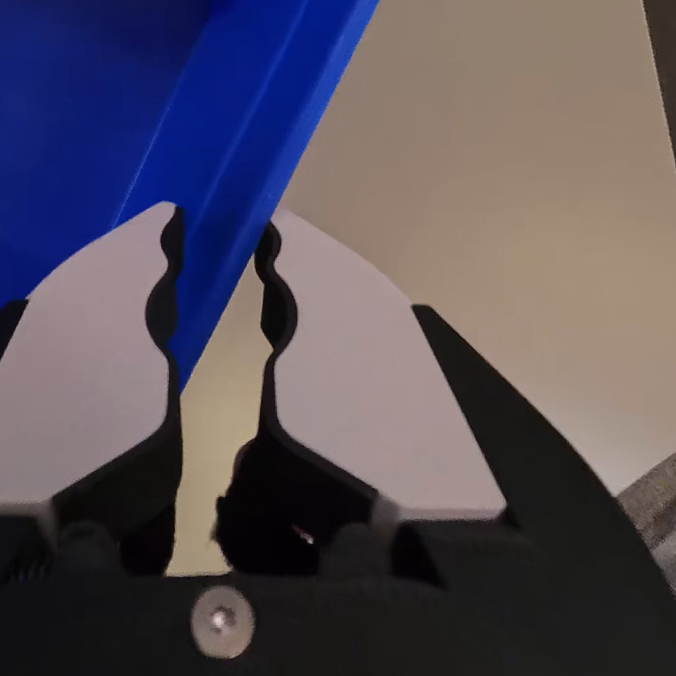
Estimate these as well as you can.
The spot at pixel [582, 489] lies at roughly 0.077 metres from the camera.
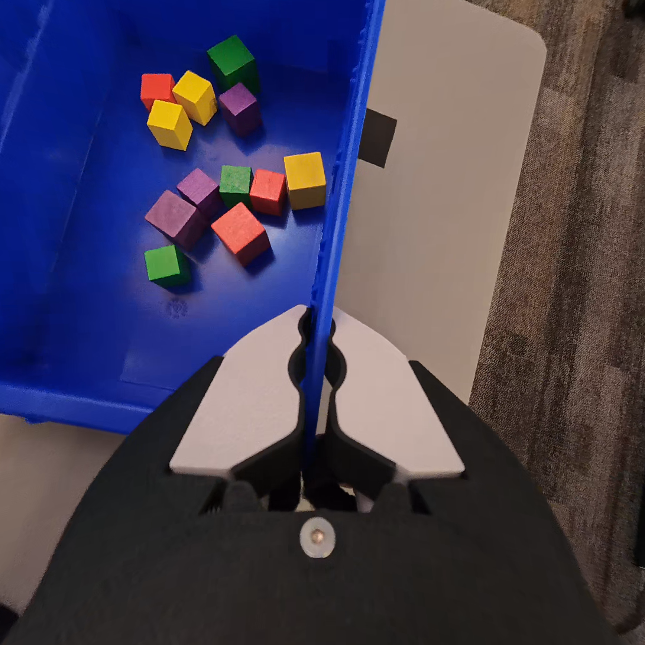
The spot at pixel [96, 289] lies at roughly 0.206 metres from the camera.
